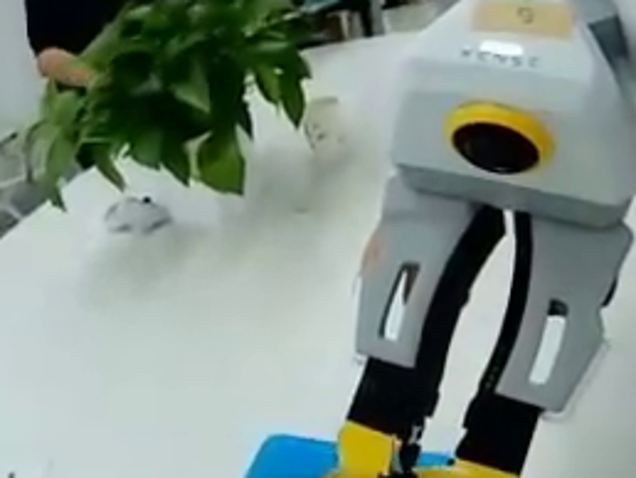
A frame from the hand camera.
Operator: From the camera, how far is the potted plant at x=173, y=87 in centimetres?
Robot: From where the picture was taken, the potted plant at x=173, y=87 is about 51.4 cm away.
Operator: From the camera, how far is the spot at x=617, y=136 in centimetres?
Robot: From where the picture was taken, the spot at x=617, y=136 is about 11.3 cm away.
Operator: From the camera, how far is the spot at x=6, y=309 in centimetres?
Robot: From where the picture was taken, the spot at x=6, y=309 is about 67.3 cm away.
